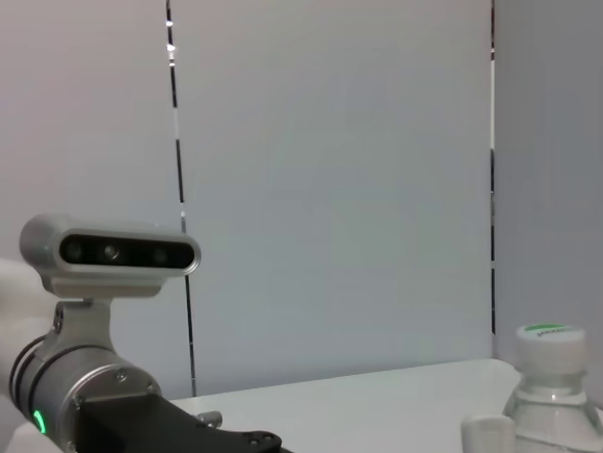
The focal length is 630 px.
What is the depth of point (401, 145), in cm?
79.6
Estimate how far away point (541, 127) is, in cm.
72.6
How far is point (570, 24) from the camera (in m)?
0.665
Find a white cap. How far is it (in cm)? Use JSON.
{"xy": [551, 349], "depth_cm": 28.8}
